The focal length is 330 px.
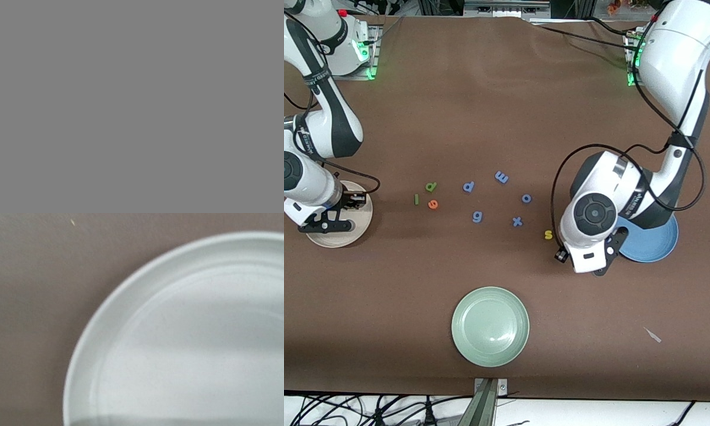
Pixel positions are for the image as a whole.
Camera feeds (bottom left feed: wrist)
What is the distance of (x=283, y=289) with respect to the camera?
175 mm

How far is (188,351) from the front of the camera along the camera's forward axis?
0.624ft

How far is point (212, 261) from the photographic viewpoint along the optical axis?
0.170 m

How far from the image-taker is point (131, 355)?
0.191m

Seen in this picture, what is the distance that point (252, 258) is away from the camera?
16.8cm

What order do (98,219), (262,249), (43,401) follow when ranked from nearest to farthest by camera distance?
1. (262,249)
2. (98,219)
3. (43,401)

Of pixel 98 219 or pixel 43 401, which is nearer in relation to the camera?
pixel 98 219

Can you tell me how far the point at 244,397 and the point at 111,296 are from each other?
101mm

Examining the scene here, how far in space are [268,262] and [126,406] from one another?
0.380 ft

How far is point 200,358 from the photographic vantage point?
0.191 metres

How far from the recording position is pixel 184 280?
0.583 ft

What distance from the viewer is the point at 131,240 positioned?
0.185 m

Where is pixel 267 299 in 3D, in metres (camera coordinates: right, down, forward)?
(0.071, -0.011, 0.179)

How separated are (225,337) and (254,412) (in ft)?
0.174

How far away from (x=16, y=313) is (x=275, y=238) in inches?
5.81

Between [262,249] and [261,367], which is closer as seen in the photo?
[262,249]

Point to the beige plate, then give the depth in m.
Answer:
(242, 387), 0.192 m

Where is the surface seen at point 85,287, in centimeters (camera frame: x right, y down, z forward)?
(-3.1, -1.8, 19.2)
